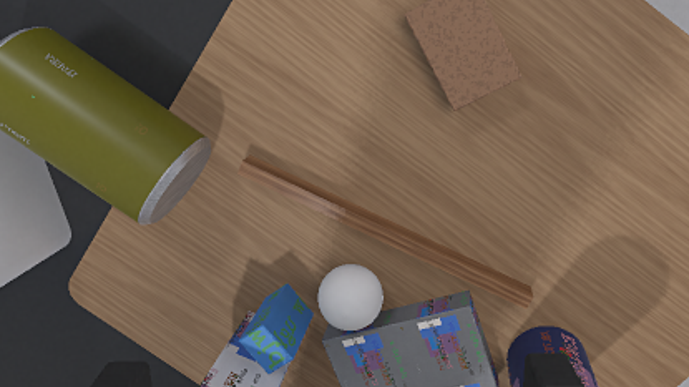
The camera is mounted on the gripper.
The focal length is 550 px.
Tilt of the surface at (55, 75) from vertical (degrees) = 41
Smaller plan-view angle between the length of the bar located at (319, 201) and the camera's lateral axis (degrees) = 23
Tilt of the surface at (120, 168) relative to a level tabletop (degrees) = 10
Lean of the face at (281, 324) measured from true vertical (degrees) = 0
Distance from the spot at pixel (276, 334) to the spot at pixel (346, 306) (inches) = 1.9
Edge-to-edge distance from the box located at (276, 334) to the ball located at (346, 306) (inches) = 0.8
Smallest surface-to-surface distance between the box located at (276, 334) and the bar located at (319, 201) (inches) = 2.6
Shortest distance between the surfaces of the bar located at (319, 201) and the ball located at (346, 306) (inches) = 0.9
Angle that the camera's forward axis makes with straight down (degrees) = 22
